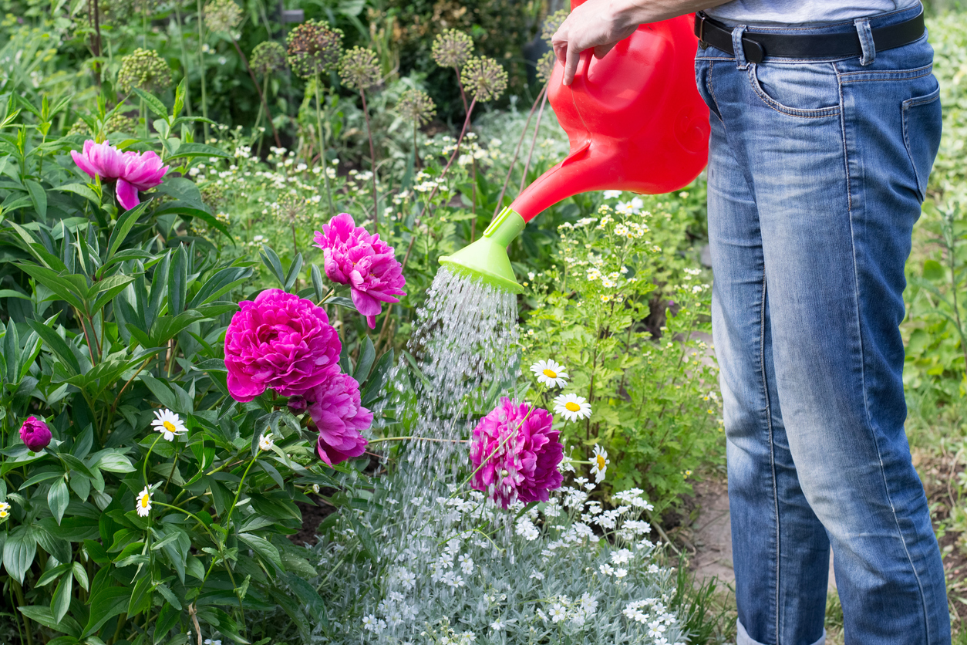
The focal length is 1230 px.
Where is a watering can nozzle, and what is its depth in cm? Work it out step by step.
Position in the image: (490, 254)
Edge pixels: (473, 277), (520, 214)
Size in pixels = √((520 − 473)² + (277 − 214)²) = 79 px
Actual size ≈ 11.1 cm
Depth = focal length × actual size ÷ size in pixels = 1230 × 11.1 ÷ 79 = 172.8 cm
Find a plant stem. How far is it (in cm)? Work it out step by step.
Position in the image: (372, 163)
Edge pixels: (362, 88), (377, 233)
Size in pixels = √((377 − 362)² + (233 − 88)²) = 146 px
Actual size ≈ 30.5 cm
Depth = focal length × actual size ÷ size in pixels = 1230 × 30.5 ÷ 146 = 257.0 cm
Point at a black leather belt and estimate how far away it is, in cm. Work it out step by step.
Position in the image: (806, 41)
Edge pixels: (701, 41), (921, 35)
Size in pixels = √((921 − 701)² + (41 − 35)²) = 220 px
Actual size ≈ 28.7 cm
Depth = focal length × actual size ÷ size in pixels = 1230 × 28.7 ÷ 220 = 160.5 cm
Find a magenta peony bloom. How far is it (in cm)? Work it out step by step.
Position in the image: (280, 346)
Edge pixels: (225, 363), (335, 330)
Size in pixels = √((335 − 225)² + (363 − 330)²) = 115 px
Actual size ≈ 14.7 cm
Depth = focal length × actual size ÷ size in pixels = 1230 × 14.7 ÷ 115 = 157.2 cm
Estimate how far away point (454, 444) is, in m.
2.172
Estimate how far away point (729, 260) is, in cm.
184.9
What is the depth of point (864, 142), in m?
1.592
